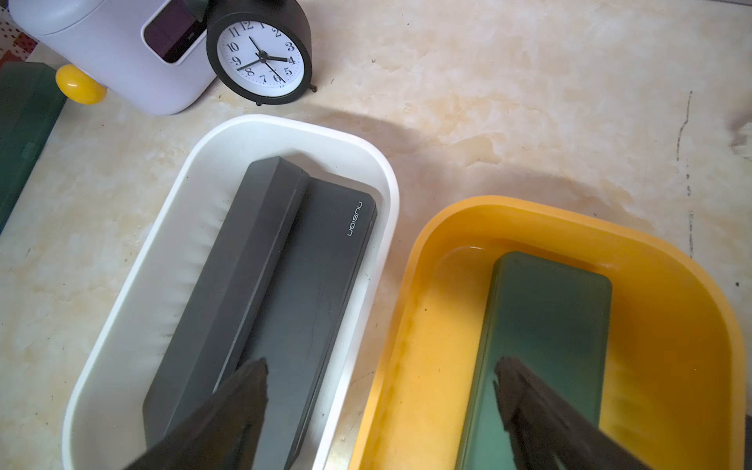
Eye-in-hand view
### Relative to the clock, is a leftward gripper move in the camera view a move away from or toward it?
Toward

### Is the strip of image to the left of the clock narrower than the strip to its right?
Yes

